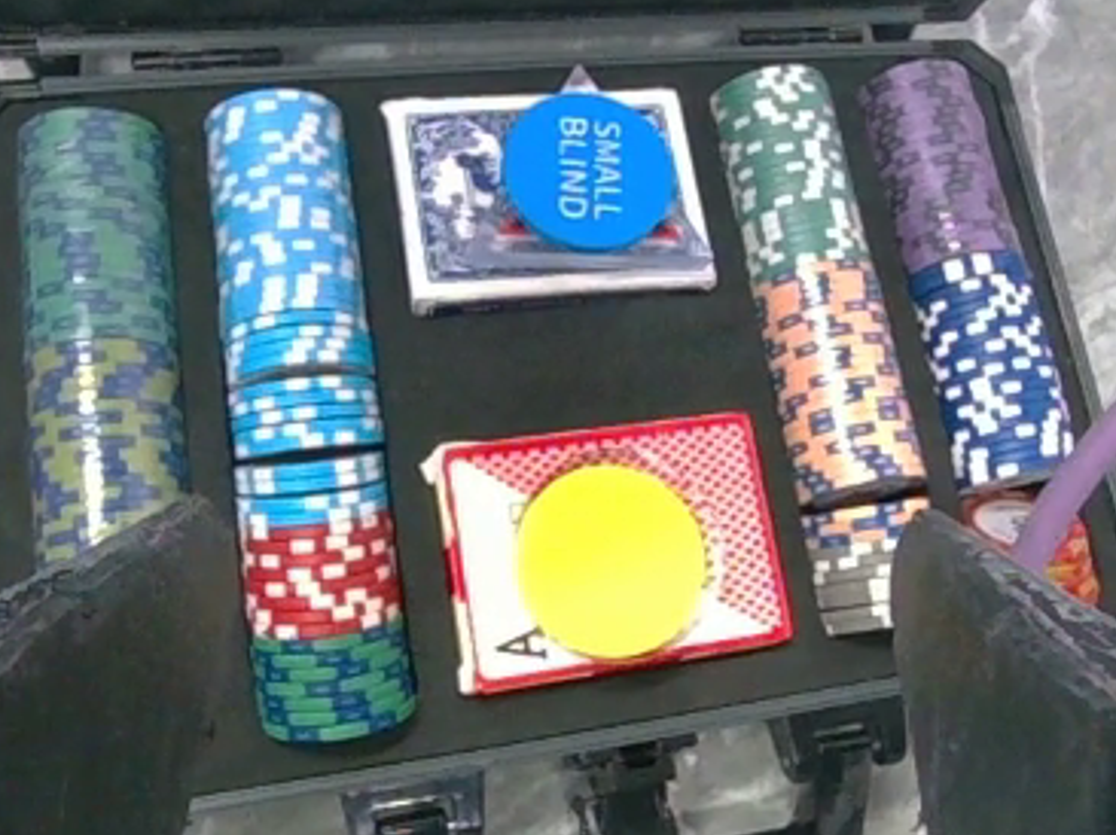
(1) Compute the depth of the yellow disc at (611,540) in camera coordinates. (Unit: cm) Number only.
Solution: 34.1
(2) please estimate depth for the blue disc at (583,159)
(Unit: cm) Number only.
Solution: 37.6
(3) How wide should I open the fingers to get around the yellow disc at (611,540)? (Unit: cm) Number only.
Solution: 4.9
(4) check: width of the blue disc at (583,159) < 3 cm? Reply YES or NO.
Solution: NO
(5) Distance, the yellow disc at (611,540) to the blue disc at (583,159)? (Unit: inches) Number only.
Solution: 4.3
